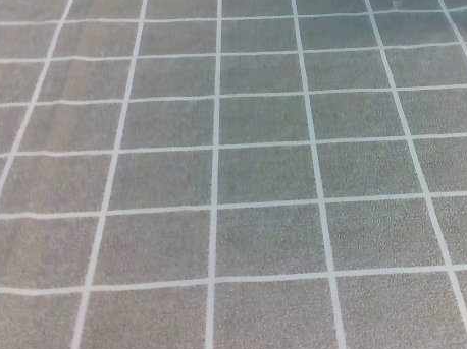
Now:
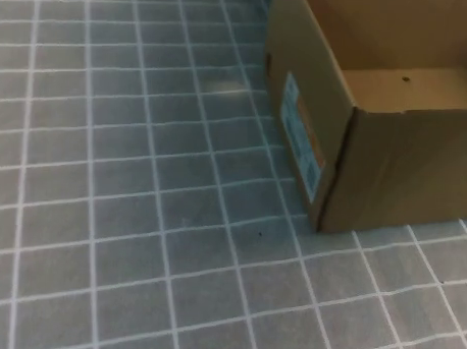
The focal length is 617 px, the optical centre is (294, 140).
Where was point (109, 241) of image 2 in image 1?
[313, 17]
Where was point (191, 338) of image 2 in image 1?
[413, 96]
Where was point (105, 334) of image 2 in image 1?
[316, 85]
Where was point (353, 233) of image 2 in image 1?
out of view
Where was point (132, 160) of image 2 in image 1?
out of view
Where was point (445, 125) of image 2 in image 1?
out of view
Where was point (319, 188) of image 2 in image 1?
out of view
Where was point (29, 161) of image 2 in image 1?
out of view
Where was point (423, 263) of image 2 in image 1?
out of view
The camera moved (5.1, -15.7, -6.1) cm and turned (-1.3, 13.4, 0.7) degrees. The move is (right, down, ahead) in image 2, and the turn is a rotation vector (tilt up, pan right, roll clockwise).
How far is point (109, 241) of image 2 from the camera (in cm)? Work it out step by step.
Same point in image 1: (313, 17)
Lens distortion: small
Corrected for the turn = (313, 17) rotated by (1.3, -13.4, -0.7) degrees = (165, 0)
Parallax in y = 0 - 241 = -241 px
Pixels from centre = 0 - 140 = -140 px
Depth = (focal length * move down - pixels from centre * move ahead) / parallax = (617 * (-15.7) - (-140) * (-6.1)) / (-241) = (-9686.9 - 854) / (-241) = -10540.9 / (-241) = 43.7 cm
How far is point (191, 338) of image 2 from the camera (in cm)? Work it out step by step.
Same point in image 1: (413, 96)
Lens distortion: small
Corrected for the turn = (413, 96) rotated by (1.3, -13.4, -0.7) degrees = (267, 82)
Parallax in y = 82 - 338 = -256 px
Pixels from centre = 82 - 140 = -58 px
Depth = (focal length * move down - pixels from centre * move ahead) / parallax = (617 * (-15.7) - (-58) * (-6.1)) / (-256) = (-9686.9 - 353.8) / (-256) = -10040.7 / (-256) = 39.2 cm
